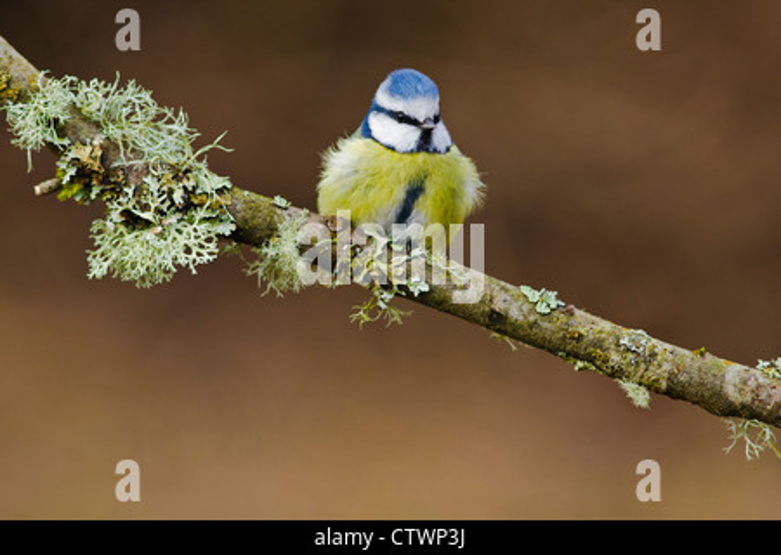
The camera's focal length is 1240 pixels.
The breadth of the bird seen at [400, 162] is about 4.8 cm.
